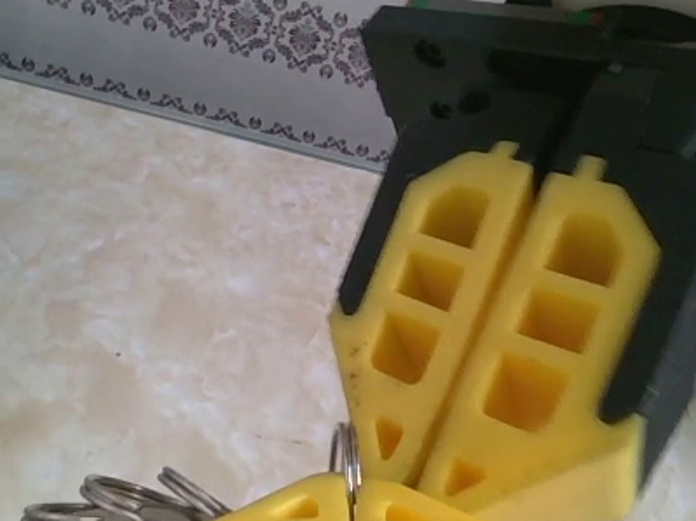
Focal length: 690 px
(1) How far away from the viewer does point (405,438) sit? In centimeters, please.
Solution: 10.7 cm
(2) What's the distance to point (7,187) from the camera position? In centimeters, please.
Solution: 51.9 cm
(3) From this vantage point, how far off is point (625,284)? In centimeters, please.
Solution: 9.8 cm
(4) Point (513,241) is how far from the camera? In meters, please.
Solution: 0.111 m
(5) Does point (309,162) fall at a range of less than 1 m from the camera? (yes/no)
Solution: yes
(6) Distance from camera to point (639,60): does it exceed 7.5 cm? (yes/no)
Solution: yes
